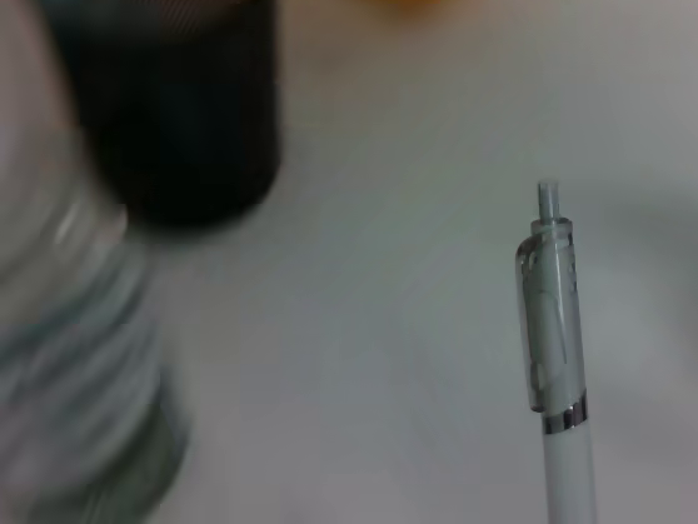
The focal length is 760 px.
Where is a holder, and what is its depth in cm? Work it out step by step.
Pixel: (175, 74)
Opposite edges: (68, 76), (275, 76)
Apparent size = 275 − 68 = 207 px
Actual size ≈ 7.1 cm
Depth = focal length × actual size ÷ apparent size = 760 × 7.1 ÷ 207 = 26.1 cm
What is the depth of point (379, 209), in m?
0.323
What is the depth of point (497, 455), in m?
0.273
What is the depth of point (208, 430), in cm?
27.0
